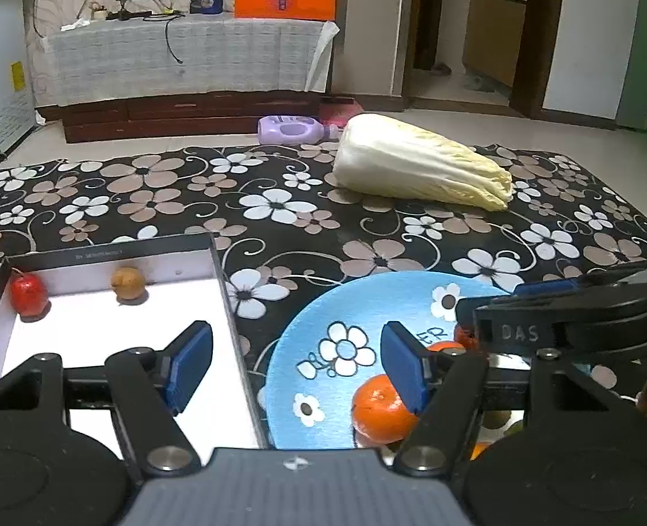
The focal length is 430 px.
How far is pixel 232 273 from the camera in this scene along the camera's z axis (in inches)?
13.66

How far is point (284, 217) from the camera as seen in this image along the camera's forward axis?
1.385 ft

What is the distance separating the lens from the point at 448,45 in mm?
3140

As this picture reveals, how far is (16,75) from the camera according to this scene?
4.918 ft

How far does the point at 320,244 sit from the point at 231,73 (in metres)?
1.458

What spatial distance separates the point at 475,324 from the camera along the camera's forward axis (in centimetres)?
19.1

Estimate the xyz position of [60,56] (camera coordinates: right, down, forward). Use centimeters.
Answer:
(-107.5, -83.1, 137.0)

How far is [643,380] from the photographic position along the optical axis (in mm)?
270

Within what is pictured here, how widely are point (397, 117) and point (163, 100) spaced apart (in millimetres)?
1196

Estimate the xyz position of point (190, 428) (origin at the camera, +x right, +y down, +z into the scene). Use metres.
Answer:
(-0.076, 0.097, 0.228)

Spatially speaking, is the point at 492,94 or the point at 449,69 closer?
the point at 492,94

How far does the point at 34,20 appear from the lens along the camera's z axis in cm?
153.1

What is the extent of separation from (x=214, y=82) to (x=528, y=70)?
79.79 inches

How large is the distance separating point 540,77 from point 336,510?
2887mm

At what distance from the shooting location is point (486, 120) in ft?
7.642

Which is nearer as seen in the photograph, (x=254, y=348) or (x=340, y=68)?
(x=254, y=348)

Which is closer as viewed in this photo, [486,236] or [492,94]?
[486,236]

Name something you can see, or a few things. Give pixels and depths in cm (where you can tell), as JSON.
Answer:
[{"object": "orange fruit", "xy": [379, 410], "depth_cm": 21.5}, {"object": "red fruit", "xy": [29, 295], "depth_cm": 26.6}, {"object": "white box", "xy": [161, 330]}, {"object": "TV cabinet", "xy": [190, 59], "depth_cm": 151.4}, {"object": "brown fruit", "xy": [127, 285], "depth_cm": 29.6}]
